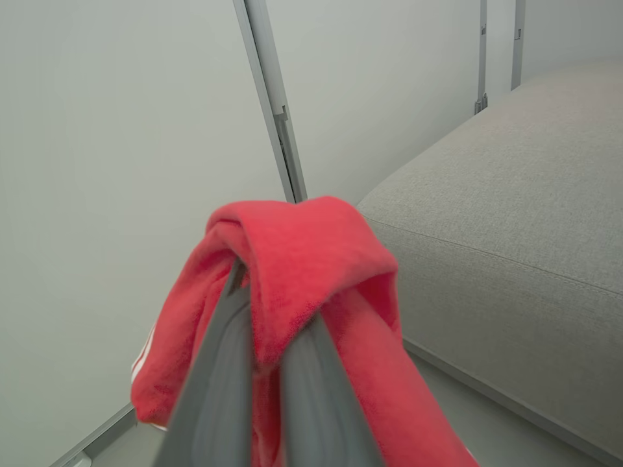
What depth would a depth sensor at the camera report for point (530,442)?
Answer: It's roughly 537 mm from the lens.
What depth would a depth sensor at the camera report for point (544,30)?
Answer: About 1209 mm from the camera.
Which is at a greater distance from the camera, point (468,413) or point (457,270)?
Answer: The more distant is point (468,413).
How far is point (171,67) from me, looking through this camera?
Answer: It's 531 mm away.
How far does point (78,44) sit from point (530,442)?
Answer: Approximately 943 mm.
